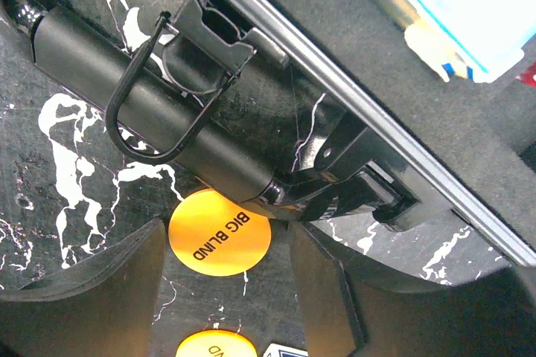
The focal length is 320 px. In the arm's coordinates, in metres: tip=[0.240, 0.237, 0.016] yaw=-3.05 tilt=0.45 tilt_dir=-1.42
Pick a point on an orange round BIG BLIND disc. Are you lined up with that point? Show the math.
Orange round BIG BLIND disc: pixel (218, 233)
Spot straight below the gripper: (227, 223)
Offset right in the picture ≈ -0.003 m
Offset up in the picture ≈ -0.005 m
Picture right, in the arm's axes = (cos(yaw), sin(yaw)) = (cos(-3.05), sin(-3.05)) = (-0.996, -0.091)
Picture up, in the arm's axes = (-sin(yaw), cos(yaw)) = (0.091, -0.996)
Move = offset right * picture right + offset up * picture up = -0.003 * (-0.996, -0.091) + (-0.005) * (0.091, -0.996) = (0.003, 0.005) m
Goal = tip + move = (0.240, 0.237) + (0.003, 0.005) = (0.243, 0.242) m
Distance to move = sqrt(0.003^2 + 0.005^2) = 0.006 m
Lined up (within 0.02 m)? 0.006 < 0.02, so yes
